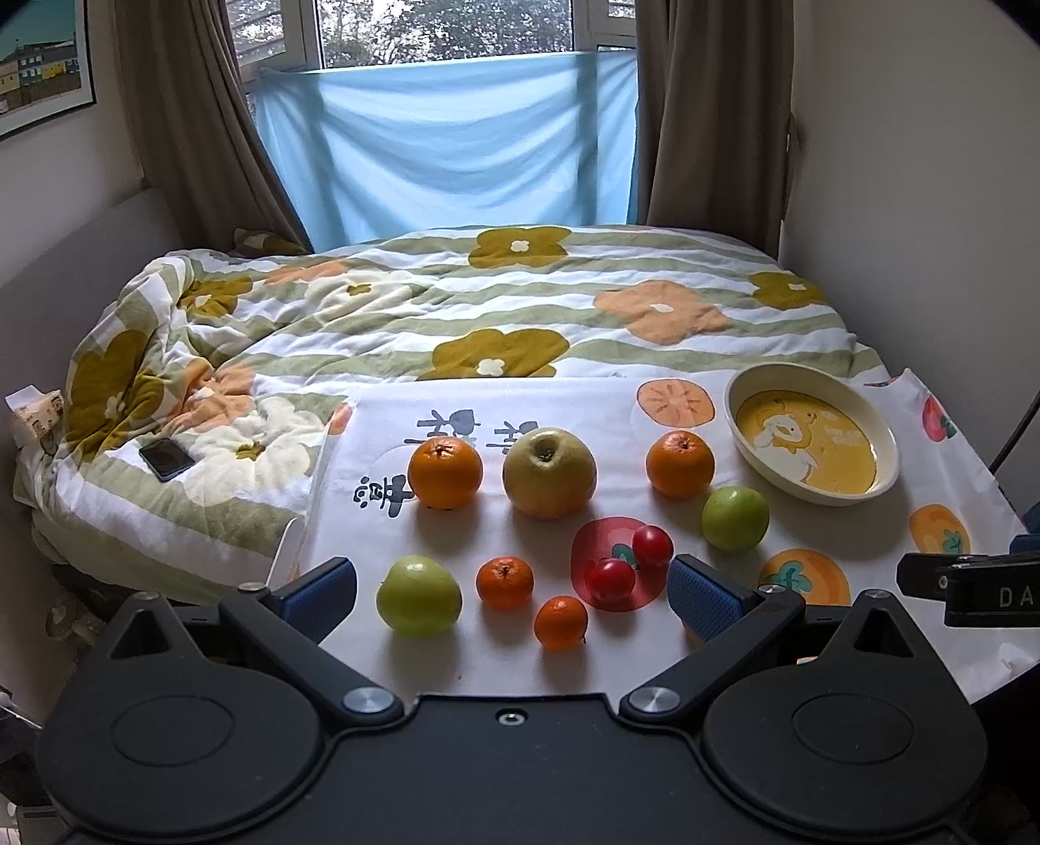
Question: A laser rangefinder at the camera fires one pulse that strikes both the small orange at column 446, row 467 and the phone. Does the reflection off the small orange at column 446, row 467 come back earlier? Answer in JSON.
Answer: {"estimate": "yes"}

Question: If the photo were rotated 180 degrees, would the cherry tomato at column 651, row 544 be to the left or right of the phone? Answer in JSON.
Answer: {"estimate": "left"}

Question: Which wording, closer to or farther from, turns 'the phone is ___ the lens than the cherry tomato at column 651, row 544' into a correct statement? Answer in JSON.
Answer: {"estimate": "farther from"}

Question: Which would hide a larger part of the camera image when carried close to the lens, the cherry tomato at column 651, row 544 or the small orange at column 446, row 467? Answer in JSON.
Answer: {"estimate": "the small orange"}

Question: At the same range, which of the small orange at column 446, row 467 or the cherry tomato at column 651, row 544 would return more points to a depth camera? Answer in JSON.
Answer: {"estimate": "the small orange"}

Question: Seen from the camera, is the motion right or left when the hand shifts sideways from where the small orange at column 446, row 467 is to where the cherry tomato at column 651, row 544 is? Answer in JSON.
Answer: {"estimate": "right"}

